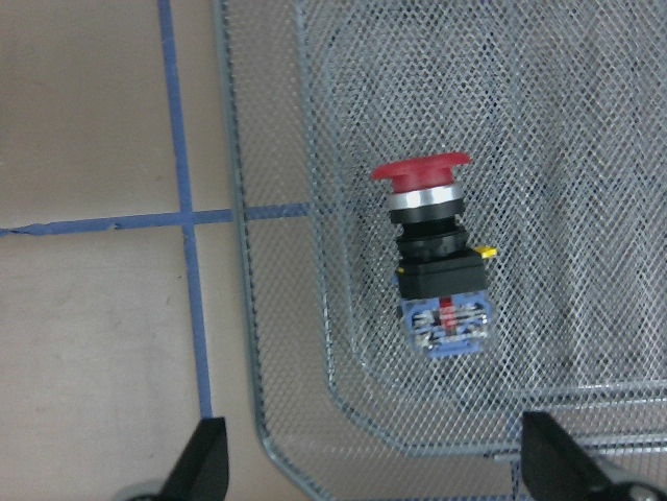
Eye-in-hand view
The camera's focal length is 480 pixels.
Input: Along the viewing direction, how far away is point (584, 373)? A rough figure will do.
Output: 13 inches.
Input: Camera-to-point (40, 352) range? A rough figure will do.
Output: 16 inches, roughly.
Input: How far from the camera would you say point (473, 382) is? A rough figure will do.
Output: Approximately 14 inches.
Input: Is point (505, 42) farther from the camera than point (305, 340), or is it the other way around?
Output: It would be point (305, 340).
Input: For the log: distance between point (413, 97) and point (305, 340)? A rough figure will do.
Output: Looks like 8 inches.
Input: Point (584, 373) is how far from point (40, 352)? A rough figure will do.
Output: The distance is about 17 inches.
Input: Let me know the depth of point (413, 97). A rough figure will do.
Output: Maybe 13 inches.
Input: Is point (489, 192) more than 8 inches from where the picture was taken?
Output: yes
